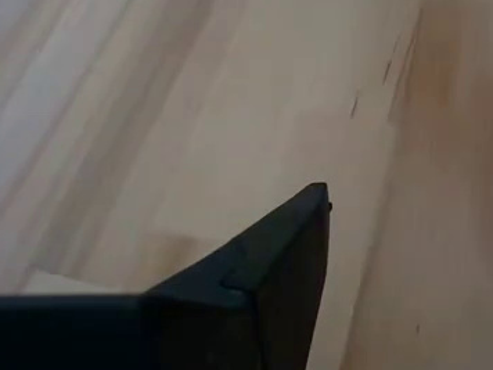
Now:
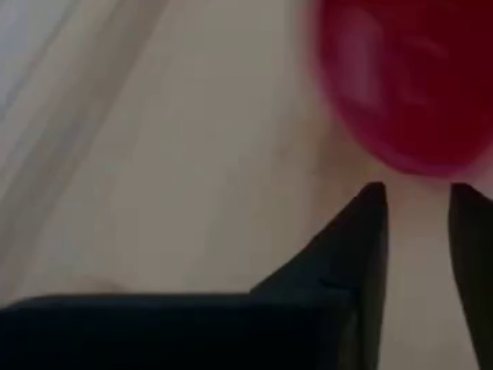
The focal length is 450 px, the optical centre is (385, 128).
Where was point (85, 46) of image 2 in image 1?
[159, 11]
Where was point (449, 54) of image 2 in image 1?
moved
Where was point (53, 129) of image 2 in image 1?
[132, 90]
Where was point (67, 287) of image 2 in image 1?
[146, 239]
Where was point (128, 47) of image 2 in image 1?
[199, 9]
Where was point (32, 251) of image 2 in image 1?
[115, 205]
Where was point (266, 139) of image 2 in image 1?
[338, 88]
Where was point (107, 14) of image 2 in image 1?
out of view
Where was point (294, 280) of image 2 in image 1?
on the gripper
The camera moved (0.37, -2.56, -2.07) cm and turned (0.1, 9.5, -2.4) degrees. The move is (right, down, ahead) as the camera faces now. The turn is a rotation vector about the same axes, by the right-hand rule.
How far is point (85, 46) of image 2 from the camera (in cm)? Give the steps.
Match in image 1: (159, 11)
Lens distortion: small
Corrected for the turn = (159, 11) rotated by (-0.1, -9.5, 2.4) degrees = (62, -13)
Parallax in y = -13 − 46 = -59 px
Pixels from centre = -13 − 128 = -141 px
Depth = (focal length × move down − pixels from centre × move ahead) / parallax = (450 × (-2.56) − (-141) × (-2.07)) / (-59) = (-1152 − 291.87) / (-59) = -1443.87 / (-59) = 24.5 cm
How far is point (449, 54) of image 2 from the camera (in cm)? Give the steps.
Match in image 1: it moved, so can't triangulate
Depth by eye ≈ 18.0 cm
